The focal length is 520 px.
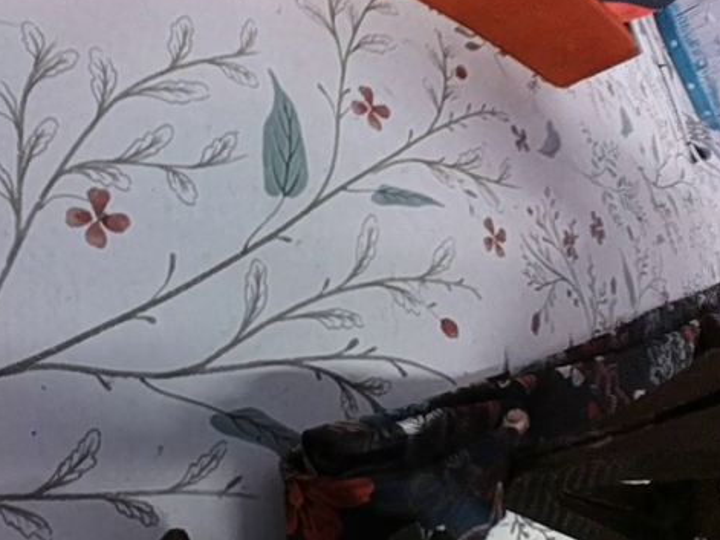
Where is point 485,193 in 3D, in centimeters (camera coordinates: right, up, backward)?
(4.4, 2.7, -17.9)

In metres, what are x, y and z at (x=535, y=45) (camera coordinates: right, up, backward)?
(0.079, 0.098, -0.207)

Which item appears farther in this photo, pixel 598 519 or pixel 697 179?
pixel 697 179

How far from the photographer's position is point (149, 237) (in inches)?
3.94

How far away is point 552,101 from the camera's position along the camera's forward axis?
236 millimetres

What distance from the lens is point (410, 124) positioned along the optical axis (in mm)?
160

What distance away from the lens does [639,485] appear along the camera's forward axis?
136mm

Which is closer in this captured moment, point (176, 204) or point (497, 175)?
point (176, 204)

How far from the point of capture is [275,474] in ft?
0.353

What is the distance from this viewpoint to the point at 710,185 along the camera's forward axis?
19.10 inches

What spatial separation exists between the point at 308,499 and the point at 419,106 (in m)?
0.126

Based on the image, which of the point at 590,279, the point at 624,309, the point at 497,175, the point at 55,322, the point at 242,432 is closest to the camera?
the point at 55,322

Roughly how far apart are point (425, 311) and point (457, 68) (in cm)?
9.8

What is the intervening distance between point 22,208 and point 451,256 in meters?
0.119

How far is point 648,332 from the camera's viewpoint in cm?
24.7

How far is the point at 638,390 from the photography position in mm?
207

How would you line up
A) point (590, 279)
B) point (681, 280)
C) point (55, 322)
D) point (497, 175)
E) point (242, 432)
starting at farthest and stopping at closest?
point (681, 280) > point (590, 279) > point (497, 175) > point (242, 432) > point (55, 322)

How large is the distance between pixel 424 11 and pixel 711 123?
1.778 feet

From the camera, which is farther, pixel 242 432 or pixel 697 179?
pixel 697 179

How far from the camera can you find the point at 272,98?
127mm

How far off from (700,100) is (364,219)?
571 millimetres

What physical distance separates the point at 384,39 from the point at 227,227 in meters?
0.092

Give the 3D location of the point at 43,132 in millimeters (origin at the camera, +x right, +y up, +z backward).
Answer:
(-63, 29, -89)
